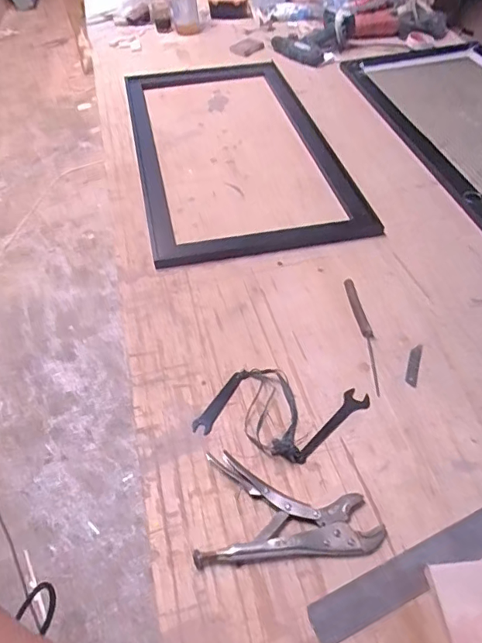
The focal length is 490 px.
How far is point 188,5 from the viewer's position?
1.511 metres

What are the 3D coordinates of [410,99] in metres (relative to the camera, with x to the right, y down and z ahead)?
(0.436, -0.572, 1.250)

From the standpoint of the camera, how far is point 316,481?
0.633m

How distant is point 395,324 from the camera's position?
0.796m

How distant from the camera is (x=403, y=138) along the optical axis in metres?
1.156

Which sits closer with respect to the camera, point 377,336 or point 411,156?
point 377,336

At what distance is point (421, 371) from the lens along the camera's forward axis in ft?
2.429

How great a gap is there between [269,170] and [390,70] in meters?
0.557

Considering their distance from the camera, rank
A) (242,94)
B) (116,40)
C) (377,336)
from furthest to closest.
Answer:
(116,40)
(242,94)
(377,336)

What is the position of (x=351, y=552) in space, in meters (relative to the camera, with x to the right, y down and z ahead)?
(0.130, 0.271, 0.569)

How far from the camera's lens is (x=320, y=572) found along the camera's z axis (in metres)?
0.561

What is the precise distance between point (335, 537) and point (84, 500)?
1043 millimetres

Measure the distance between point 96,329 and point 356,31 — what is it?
128.5 cm

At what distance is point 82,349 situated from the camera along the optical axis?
1.739 m

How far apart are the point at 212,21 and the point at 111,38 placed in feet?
1.103

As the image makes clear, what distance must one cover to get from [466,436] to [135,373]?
0.482m

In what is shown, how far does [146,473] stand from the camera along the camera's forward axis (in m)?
0.634

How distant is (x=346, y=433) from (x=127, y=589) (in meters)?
0.912

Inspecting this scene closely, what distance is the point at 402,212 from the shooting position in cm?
97.3

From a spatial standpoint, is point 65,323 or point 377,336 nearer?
point 377,336

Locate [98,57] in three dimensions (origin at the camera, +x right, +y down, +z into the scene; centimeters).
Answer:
(-43.6, -80.5, 147.9)

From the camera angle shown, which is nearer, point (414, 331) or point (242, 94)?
point (414, 331)

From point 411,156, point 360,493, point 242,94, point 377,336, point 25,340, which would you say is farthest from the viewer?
point 25,340
